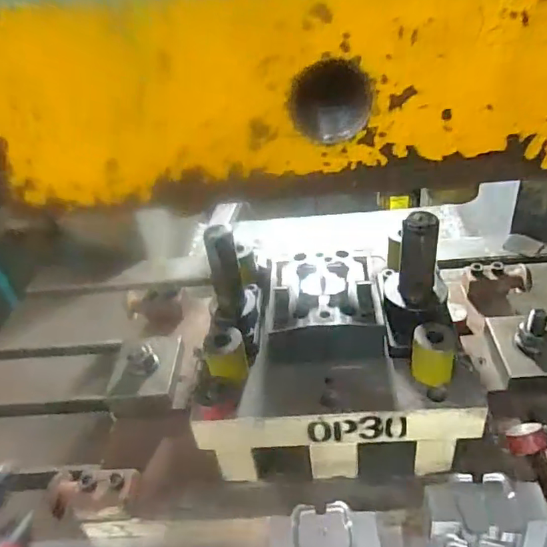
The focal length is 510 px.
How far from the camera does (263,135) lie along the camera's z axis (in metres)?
0.20

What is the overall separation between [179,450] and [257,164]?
0.46 m

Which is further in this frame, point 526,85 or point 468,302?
point 468,302

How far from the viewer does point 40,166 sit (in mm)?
211

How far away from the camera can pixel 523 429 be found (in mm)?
539

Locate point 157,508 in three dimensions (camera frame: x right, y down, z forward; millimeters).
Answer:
(-124, 253, 554)

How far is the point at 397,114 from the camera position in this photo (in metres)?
0.19

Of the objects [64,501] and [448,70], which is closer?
[448,70]

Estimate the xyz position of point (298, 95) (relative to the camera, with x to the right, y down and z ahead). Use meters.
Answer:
(0.009, -0.066, 0.188)

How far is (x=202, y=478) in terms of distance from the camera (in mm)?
564

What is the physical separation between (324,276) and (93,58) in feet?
1.34

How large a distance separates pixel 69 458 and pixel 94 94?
1.916 feet

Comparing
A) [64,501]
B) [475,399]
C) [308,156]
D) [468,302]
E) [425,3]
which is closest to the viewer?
[425,3]

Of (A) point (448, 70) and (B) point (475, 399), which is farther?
(B) point (475, 399)

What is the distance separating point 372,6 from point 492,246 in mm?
801

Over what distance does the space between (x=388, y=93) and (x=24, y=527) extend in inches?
13.73

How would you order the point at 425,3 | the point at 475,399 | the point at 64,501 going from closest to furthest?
the point at 425,3, the point at 475,399, the point at 64,501

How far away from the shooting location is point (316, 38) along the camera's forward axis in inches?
6.93

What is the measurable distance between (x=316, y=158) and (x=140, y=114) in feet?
0.23

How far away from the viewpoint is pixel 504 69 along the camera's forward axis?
18.0 cm

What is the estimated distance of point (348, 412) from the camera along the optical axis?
49.6 centimetres

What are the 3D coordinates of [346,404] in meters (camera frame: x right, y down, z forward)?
(0.073, 0.131, 0.508)

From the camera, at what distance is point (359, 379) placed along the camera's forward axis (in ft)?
1.69
